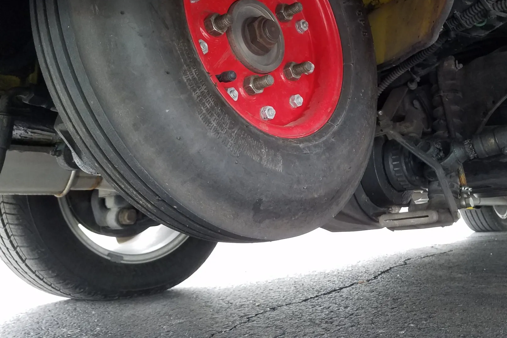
(1) Looking at this photo, what's the depth of the white wheel rim at (128, 248) in m? Just the number.
Solution: 1.79
